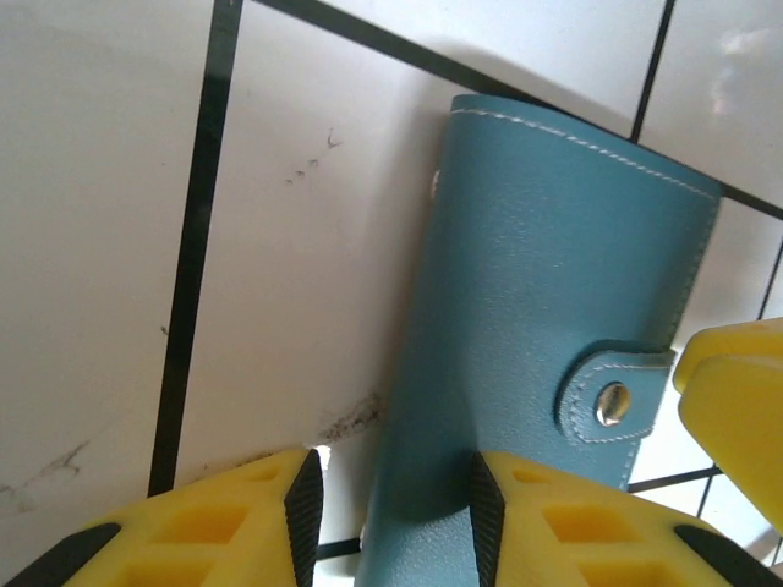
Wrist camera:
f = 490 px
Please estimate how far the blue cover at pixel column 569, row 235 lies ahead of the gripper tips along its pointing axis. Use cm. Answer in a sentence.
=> The forward distance from the fingertips along the gripper's pointing direction to the blue cover is 1.5 cm.
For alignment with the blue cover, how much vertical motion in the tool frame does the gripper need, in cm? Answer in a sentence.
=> In the end effector frame, the vertical misalignment between the approach axis and the blue cover is 4.3 cm up.
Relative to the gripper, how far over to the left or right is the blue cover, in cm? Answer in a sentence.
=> I need to move sideways to line up with the blue cover, and the move is 3.1 cm right.
